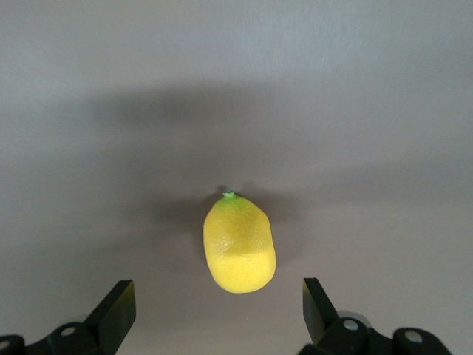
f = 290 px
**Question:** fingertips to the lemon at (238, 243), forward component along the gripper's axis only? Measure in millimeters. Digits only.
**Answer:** 52

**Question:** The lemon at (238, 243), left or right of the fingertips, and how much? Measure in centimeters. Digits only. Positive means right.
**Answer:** +1.1

